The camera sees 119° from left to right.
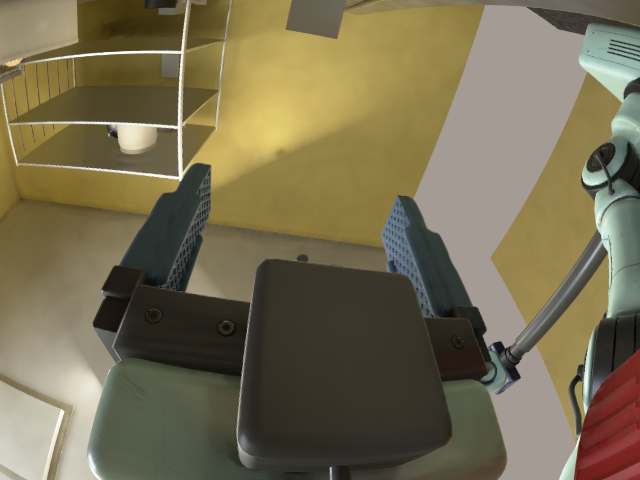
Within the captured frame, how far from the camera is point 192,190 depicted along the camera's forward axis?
0.395 ft

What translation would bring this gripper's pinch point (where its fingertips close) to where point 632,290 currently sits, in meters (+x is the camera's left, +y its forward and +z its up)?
(-0.279, 0.008, -0.064)

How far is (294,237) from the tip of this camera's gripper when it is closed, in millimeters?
2965

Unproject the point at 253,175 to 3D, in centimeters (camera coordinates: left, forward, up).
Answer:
(59.8, 268.0, 58.0)

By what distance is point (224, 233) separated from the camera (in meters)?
2.929

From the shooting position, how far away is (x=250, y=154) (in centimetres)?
254.7

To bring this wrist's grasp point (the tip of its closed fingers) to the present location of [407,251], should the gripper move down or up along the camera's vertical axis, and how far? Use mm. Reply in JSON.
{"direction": "down", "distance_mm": 25}

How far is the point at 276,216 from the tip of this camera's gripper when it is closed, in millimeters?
2862

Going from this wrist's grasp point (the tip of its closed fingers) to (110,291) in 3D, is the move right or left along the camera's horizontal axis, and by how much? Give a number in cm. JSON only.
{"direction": "left", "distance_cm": 5.1}

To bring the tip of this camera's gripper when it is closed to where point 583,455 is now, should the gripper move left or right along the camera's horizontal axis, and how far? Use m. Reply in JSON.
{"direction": "right", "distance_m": 0.051}

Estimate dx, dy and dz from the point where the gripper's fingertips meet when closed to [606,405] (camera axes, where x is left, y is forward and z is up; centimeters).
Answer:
(-5.8, -12.6, -4.8)

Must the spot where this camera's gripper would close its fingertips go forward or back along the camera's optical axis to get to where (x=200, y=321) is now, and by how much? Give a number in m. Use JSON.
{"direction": "back", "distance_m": 0.091}

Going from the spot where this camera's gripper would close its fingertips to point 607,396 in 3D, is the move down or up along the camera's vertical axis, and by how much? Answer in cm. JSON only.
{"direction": "down", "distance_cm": 4.8}

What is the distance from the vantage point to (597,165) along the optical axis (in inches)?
12.00

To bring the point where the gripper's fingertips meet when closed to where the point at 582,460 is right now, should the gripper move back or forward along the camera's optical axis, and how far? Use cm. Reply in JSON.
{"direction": "back", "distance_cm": 13.0}

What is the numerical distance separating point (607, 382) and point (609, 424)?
0.017 meters

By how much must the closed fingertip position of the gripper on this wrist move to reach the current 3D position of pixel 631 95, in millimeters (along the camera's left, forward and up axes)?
(-475, 94, 196)

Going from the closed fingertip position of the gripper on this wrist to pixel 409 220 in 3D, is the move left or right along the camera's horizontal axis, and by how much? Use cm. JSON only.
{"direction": "right", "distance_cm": 5.1}

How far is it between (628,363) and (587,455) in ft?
0.071
